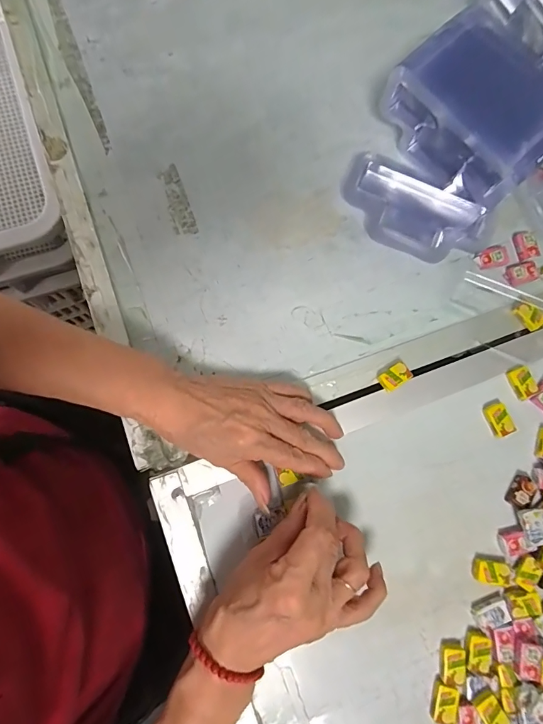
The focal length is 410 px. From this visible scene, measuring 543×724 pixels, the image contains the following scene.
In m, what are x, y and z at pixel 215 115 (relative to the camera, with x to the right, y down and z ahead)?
(-0.055, -0.242, 0.403)

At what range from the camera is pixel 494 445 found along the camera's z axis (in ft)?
1.139

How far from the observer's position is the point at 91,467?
0.347m

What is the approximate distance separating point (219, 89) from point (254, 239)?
0.525 ft

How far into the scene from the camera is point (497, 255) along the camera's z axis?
0.378m

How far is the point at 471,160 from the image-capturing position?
14.17 inches

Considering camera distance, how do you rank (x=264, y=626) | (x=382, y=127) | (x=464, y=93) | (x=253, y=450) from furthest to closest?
(x=382, y=127) → (x=464, y=93) → (x=253, y=450) → (x=264, y=626)

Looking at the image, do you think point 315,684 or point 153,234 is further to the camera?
point 153,234

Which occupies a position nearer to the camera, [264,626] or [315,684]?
[264,626]

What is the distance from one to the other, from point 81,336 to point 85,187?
0.172 meters

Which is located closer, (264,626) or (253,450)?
(264,626)

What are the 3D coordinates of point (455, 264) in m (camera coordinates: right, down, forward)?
(0.171, -0.091, 0.380)

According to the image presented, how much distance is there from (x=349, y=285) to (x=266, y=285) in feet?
0.247

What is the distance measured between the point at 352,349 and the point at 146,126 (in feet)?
0.970

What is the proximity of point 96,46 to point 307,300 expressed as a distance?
345mm

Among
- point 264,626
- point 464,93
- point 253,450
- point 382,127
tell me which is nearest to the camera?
point 264,626

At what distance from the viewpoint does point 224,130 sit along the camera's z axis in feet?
1.327

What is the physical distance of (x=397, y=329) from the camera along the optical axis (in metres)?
0.368

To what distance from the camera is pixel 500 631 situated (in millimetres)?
321

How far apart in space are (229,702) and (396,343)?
0.290 meters

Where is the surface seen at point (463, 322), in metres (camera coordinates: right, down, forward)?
(0.174, -0.036, 0.371)

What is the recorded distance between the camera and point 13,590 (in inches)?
8.62

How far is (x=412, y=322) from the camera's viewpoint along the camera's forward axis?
0.370 metres
